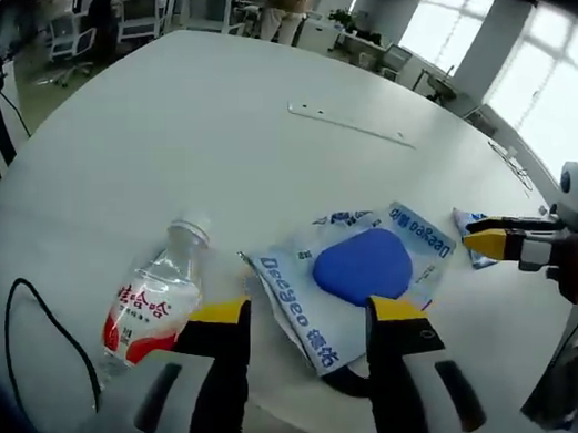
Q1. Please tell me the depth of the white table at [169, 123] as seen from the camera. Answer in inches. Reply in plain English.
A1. In this image, the depth of the white table at [169, 123] is roughly 10.9 inches.

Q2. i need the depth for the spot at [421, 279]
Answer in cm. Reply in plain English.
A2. The spot at [421, 279] has a depth from the camera of 19.7 centimetres.

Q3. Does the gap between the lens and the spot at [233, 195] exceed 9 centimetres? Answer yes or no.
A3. Yes

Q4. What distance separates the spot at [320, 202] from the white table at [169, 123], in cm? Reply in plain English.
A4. The distance separating the spot at [320, 202] and the white table at [169, 123] is roughly 23.2 centimetres.

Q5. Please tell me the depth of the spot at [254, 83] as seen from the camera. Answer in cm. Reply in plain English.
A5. The z-distance from the camera to the spot at [254, 83] is 42.0 centimetres.

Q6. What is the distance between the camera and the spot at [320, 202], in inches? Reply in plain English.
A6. The spot at [320, 202] appears at a camera distance of 10.3 inches.

